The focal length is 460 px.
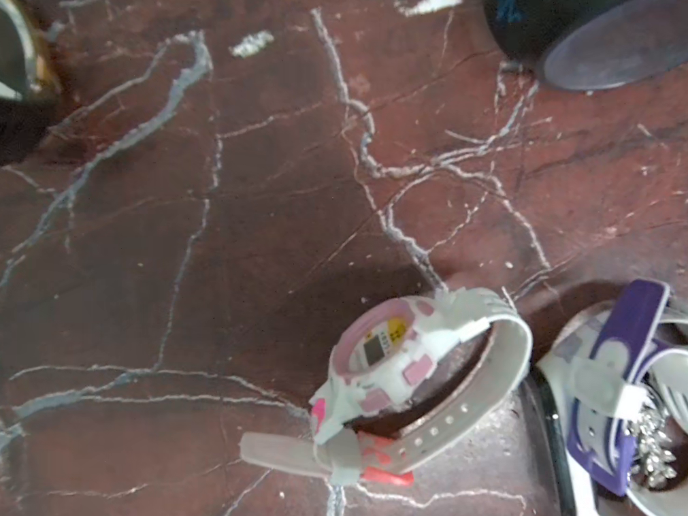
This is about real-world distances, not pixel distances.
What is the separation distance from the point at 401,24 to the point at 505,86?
3.2 cm

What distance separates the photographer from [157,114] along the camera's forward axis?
133mm

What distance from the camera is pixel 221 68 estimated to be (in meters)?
0.130

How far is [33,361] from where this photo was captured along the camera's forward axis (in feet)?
0.471

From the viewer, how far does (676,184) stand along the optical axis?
12.7 cm

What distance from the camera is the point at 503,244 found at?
0.132 metres

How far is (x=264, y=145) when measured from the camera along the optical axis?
13.2 cm

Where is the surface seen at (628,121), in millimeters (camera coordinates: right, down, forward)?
(79, -35, 126)

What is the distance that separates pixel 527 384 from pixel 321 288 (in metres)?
0.065

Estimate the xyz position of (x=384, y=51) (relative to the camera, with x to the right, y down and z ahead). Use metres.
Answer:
(0.011, -0.052, 0.127)

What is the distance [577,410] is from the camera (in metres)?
0.113

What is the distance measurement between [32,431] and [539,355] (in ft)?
0.528

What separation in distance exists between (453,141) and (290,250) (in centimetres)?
5.5

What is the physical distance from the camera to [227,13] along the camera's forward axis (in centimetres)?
12.9

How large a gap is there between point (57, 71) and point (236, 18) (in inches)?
2.02

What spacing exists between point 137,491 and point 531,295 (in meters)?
0.138

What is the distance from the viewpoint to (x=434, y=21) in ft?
0.413

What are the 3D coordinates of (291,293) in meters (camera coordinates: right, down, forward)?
(-0.015, 0.010, 0.137)
